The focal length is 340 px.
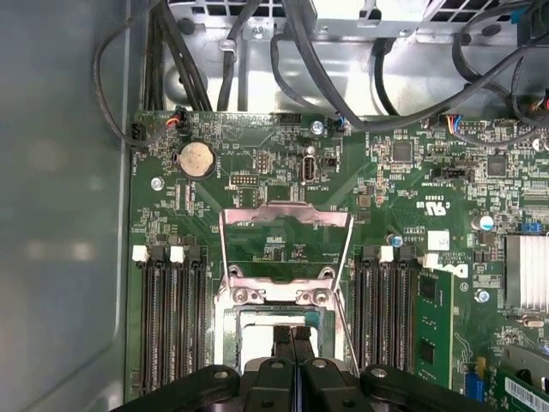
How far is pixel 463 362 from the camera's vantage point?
0.658ft

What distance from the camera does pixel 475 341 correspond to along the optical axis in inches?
7.91

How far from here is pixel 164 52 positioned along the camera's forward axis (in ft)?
0.721

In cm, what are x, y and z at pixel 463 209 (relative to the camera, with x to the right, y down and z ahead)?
(11.5, 0.0, 20.3)

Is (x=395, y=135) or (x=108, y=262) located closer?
(x=108, y=262)

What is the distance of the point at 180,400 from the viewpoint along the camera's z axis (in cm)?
9.0

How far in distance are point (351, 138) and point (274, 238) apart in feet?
0.248

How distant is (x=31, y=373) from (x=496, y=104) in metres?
0.283

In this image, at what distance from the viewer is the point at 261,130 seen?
8.03 inches

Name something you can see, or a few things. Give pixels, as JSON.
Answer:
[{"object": "cover", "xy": [285, 212]}]

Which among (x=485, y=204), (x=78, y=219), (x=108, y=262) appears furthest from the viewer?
(x=485, y=204)

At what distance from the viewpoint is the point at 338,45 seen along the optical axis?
21.9 centimetres

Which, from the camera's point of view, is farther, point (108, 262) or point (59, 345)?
point (108, 262)

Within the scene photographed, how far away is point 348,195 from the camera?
20.3 centimetres

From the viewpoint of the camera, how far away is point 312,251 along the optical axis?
0.202 meters

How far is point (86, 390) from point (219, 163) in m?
0.135

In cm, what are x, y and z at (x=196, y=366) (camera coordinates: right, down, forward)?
(-4.4, 9.1, 19.7)

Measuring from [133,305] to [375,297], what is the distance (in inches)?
5.55
